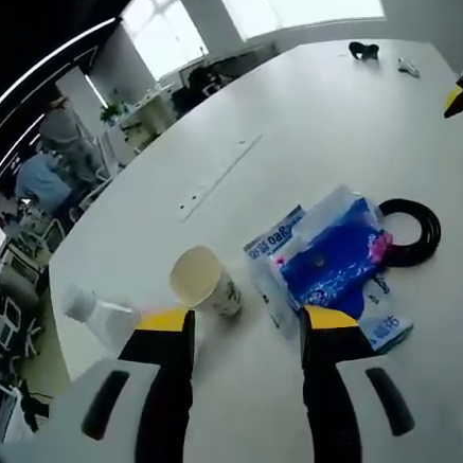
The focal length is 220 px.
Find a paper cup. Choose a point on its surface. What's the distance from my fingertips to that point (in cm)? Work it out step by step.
Where the fingertips would meet: pixel (236, 301), depth ≈ 12.4 cm
Paper cup: pixel (202, 285), depth ≈ 26.4 cm
Forward = object depth − fingertip depth = 26.4 − 12.4 = 14.0 cm
Right of the fingertips ≈ -4.4 cm
Down from the fingertips ≈ 3.6 cm
Distance = √(forward² + right² + down²) = √(14.0² + (-4.4)² + 3.6²) = 15.1 cm
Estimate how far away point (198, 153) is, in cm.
62.5
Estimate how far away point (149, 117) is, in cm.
331.4
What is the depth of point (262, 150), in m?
0.49
